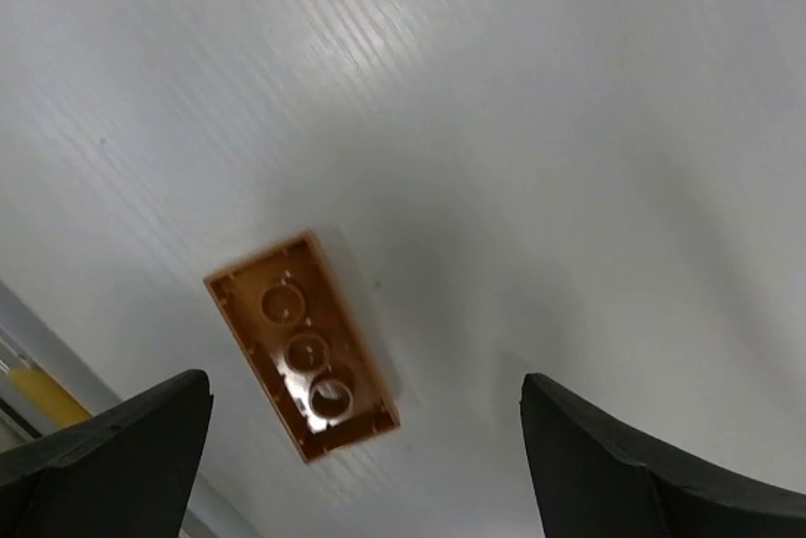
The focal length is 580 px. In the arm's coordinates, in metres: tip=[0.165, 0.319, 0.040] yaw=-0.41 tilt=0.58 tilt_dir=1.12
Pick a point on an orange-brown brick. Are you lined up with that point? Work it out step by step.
Orange-brown brick: pixel (302, 348)
Where the gripper would land: (364, 358)
Gap right in the image ~ -0.018 m
Gap up in the image ~ 0.003 m
Image right, in the arm's axes = (cos(yaw), sin(yaw)) = (cos(-0.41), sin(-0.41)) = (0.917, -0.399)
Image up, in the arm's axes = (-sin(yaw), cos(yaw)) = (0.399, 0.917)
Move = gap right * image right + gap up * image up = -0.018 * (0.917, -0.399) + 0.003 * (0.399, 0.917) = (-0.015, 0.010) m
New position = tip + move = (0.165, 0.319) + (-0.015, 0.010) = (0.150, 0.329) m
Distance to move = sqrt((-0.015)**2 + 0.010**2) = 0.018 m
Lined up (within 0.02 m)? 0.018 < 0.02, so yes
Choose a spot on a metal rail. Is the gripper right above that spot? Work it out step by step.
Metal rail: pixel (37, 405)
Where the gripper would land: (364, 358)
Gap right in the image ~ -0.103 m
Gap up in the image ~ -0.019 m
Image right, in the arm's axes = (cos(yaw), sin(yaw)) = (cos(-0.41), sin(-0.41)) = (0.917, -0.399)
Image up, in the arm's axes = (-sin(yaw), cos(yaw)) = (0.399, 0.917)
Move = gap right * image right + gap up * image up = -0.103 * (0.917, -0.399) + (-0.019) * (0.399, 0.917) = (-0.102, 0.024) m
New position = tip + move = (0.165, 0.319) + (-0.102, 0.024) = (0.063, 0.343) m
Distance to move = sqrt((-0.102)**2 + 0.024**2) = 0.105 m
Lined up (within 0.02 m)? 0.105 >= 0.02, so no
